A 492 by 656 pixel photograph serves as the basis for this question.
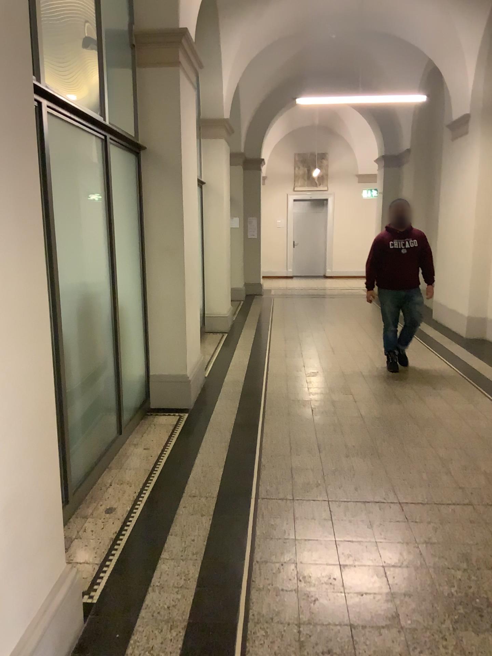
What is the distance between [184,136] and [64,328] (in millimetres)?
2208

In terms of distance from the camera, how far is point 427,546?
267 centimetres

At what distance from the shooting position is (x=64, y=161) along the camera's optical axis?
287 centimetres

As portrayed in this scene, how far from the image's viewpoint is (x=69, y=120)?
2.88 meters

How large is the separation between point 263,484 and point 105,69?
3.26 metres

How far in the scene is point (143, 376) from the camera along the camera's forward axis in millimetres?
4750

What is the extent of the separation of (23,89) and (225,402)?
3.57 meters

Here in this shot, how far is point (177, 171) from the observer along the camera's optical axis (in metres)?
4.43

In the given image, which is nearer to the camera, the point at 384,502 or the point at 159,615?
the point at 159,615

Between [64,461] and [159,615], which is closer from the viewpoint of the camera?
[64,461]

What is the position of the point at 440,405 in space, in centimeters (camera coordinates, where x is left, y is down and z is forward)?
(-172, 74, 477)

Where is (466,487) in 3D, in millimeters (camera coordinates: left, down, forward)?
(-1324, 993, 3256)

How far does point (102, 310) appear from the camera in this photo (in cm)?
357

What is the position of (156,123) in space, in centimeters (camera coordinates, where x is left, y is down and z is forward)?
(71, -159, 436)

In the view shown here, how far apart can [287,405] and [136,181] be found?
7.44 feet

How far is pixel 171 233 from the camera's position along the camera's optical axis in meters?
4.50

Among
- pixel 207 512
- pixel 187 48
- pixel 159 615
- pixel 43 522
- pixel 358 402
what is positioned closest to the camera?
pixel 43 522

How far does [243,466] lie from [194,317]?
1593 millimetres

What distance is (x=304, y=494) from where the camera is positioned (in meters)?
3.19

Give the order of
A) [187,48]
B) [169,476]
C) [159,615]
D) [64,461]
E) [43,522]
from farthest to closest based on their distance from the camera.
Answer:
[187,48] > [169,476] > [159,615] > [64,461] > [43,522]

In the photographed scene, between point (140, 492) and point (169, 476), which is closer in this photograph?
point (140, 492)

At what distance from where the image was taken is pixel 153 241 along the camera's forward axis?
4.51m

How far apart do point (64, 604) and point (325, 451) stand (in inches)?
85.1
